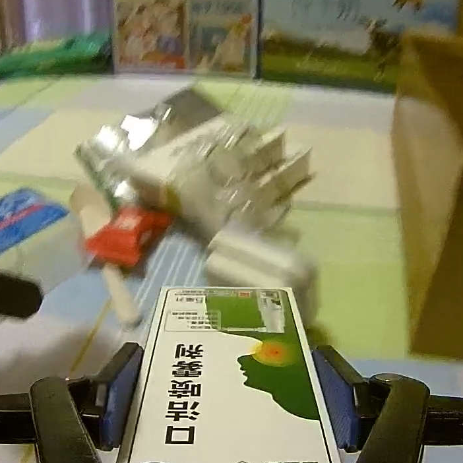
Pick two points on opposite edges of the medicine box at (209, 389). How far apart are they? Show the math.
True span ≈ 4.3 cm
Edges: (136, 389), (320, 389)
Apparent span = 320 - 136 = 184 px
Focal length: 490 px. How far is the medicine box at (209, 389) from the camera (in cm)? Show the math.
Distance from the camera = focal length × true span / apparent span = 490 × 4.3 / 184 = 11.5 cm
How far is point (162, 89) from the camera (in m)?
0.663
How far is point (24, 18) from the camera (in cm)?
157.1
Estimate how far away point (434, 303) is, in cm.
25.5
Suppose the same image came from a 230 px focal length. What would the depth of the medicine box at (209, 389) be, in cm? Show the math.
Distance from the camera = focal length × true span / apparent span = 230 × 4.3 / 184 = 5.4 cm
